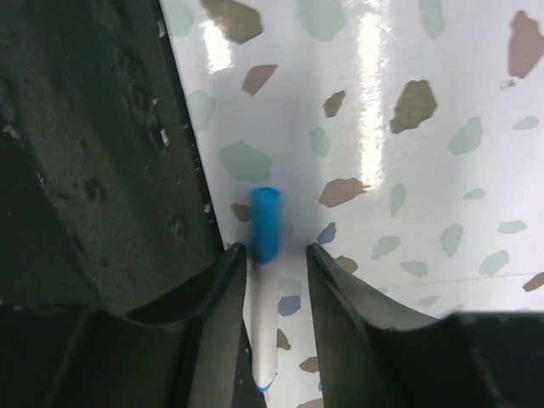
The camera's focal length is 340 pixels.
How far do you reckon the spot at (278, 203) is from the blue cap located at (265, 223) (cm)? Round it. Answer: 1 centimeter.
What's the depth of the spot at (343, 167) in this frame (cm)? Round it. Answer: 13 centimeters.
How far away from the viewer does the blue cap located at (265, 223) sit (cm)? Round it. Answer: 14 centimeters.
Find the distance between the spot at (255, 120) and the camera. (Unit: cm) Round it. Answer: 12 centimeters.
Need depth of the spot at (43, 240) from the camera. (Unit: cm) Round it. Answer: 14 centimeters.
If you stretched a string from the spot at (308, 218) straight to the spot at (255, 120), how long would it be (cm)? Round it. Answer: 5 centimeters.
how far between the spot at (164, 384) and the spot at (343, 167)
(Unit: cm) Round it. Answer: 10 centimeters.
